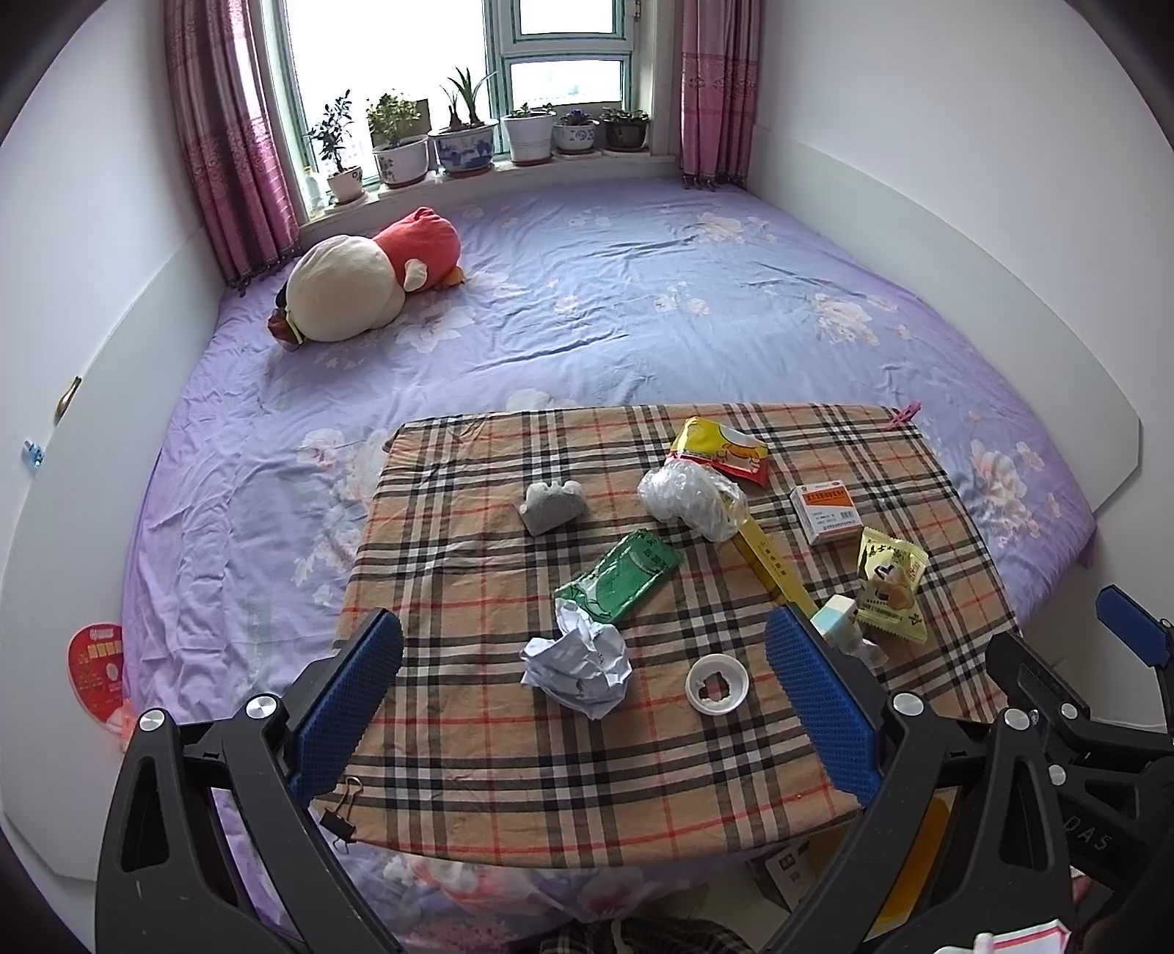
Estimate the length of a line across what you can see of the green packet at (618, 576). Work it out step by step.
Physical span ≈ 4.0 cm
Opposite edges: (603, 557), (637, 601)
Apparent span = √((637 − 603)² + (601 − 557)²) = 56 px
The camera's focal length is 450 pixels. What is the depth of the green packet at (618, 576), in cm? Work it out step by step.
Depth = focal length × physical span ÷ apparent span = 450 × 4.0 ÷ 56 = 32.1 cm
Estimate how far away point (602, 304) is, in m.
1.002
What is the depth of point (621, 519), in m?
0.350
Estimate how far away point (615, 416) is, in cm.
43.1
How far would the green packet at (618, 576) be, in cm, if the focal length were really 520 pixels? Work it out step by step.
Depth = focal length × physical span ÷ apparent span = 520 × 4.0 ÷ 56 = 37.1 cm
